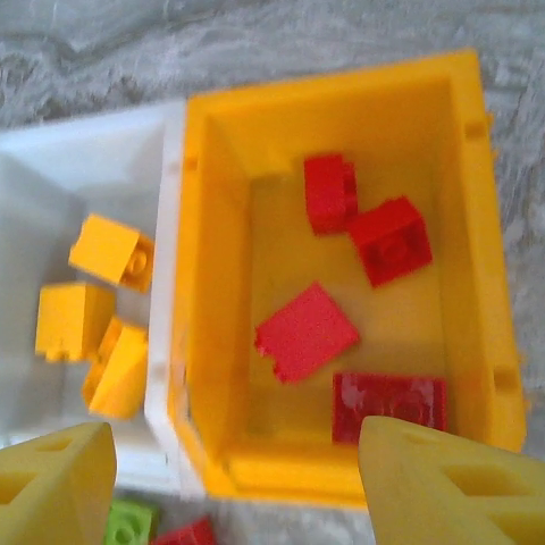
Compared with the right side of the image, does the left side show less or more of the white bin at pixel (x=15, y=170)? more
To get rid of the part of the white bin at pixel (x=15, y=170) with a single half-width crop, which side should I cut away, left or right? left
